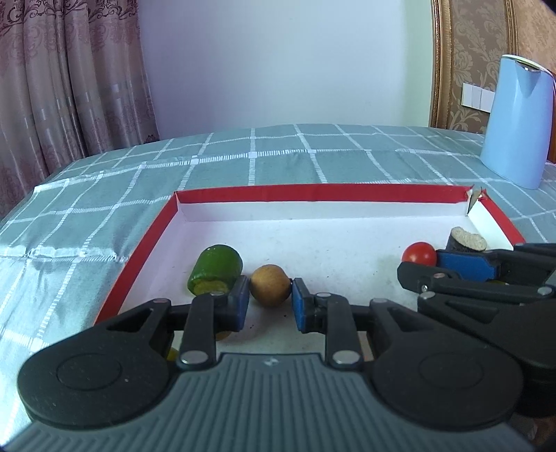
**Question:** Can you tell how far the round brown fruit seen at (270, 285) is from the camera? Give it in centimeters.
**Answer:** Approx. 14.3 cm.

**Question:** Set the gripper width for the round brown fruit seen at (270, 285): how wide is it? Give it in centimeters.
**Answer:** Approx. 2.4 cm.

